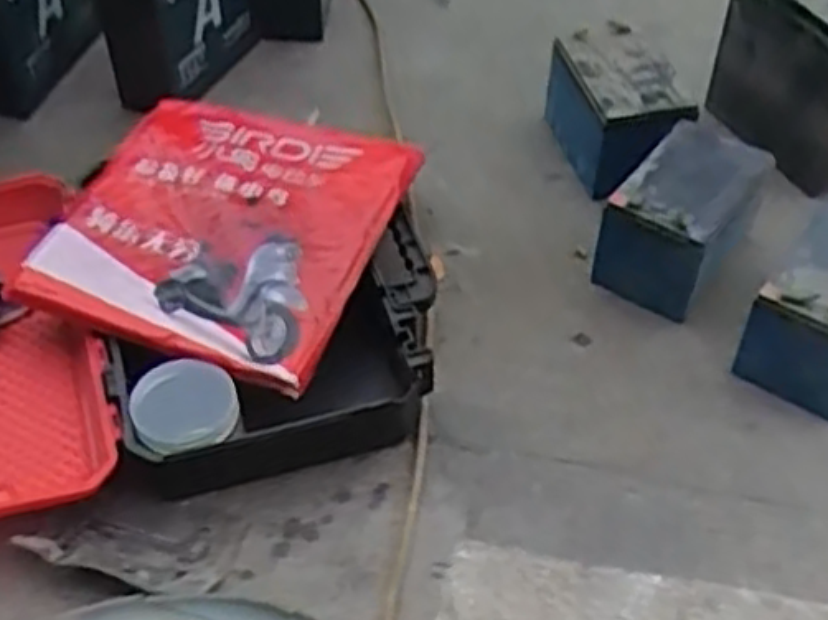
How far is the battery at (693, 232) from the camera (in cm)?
102.9
